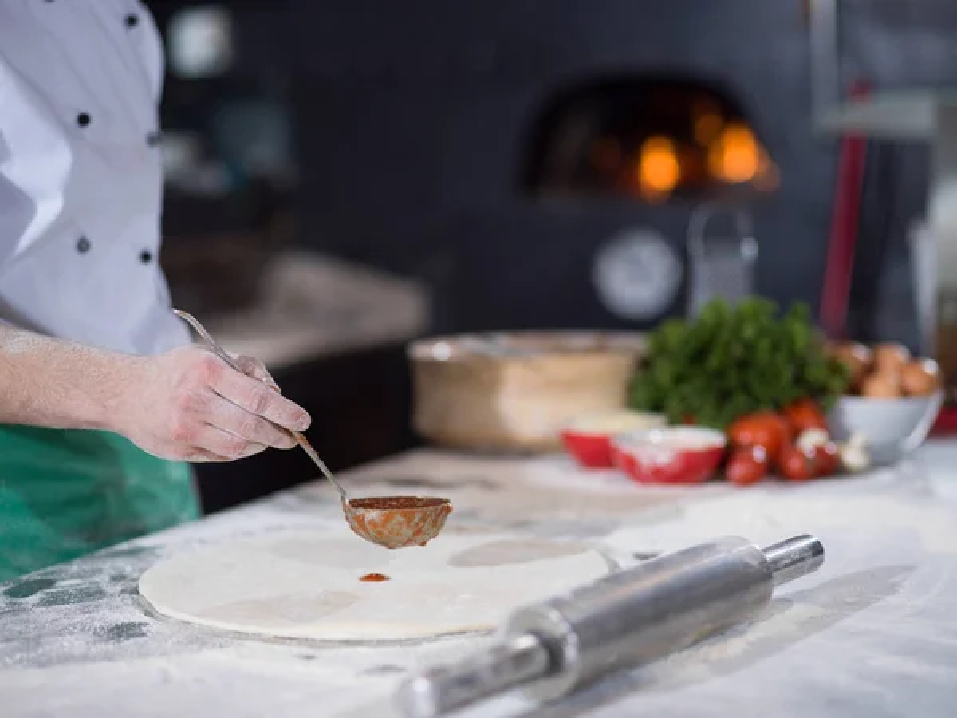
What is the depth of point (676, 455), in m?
1.87
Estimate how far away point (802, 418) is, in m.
1.98
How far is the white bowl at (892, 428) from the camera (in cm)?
199.1
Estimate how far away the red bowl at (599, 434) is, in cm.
198.4
